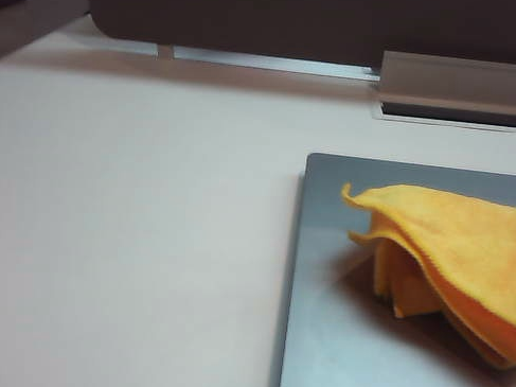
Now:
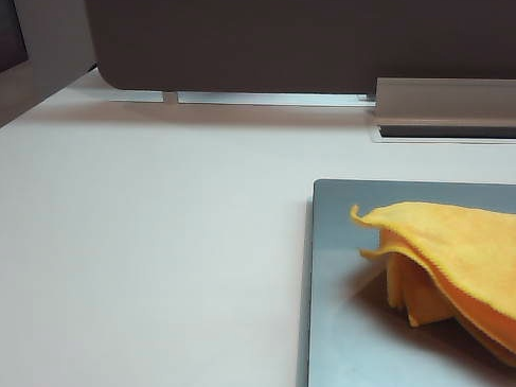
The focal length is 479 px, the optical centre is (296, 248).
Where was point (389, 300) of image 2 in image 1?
[375, 288]
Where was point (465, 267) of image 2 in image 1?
[459, 260]
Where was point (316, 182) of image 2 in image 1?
[310, 156]
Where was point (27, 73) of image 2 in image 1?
[21, 16]
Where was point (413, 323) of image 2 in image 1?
[398, 315]
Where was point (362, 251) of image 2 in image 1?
[351, 234]
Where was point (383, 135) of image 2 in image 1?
[384, 111]
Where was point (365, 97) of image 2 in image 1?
[369, 70]
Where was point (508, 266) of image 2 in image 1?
[503, 262]
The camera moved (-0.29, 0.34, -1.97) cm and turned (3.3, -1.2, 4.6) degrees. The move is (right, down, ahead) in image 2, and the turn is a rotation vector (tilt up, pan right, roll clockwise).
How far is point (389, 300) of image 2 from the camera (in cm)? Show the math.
In image 1: (375, 288)
Lens distortion: small
Without the rotation = (375, 288) rotated by (-3.3, 1.2, -4.6) degrees = (390, 309)
Disparity in y = 309 - 300 = 9 px, too small to triangulate
Depth ≈ 31.2 cm
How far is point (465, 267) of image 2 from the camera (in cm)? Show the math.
In image 1: (459, 260)
Lens distortion: small
Without the rotation = (459, 260) rotated by (-3.3, 1.2, -4.6) degrees = (472, 274)
Disparity in x = 472 - 465 = 7 px, too small to triangulate
Depth ≈ 29.2 cm
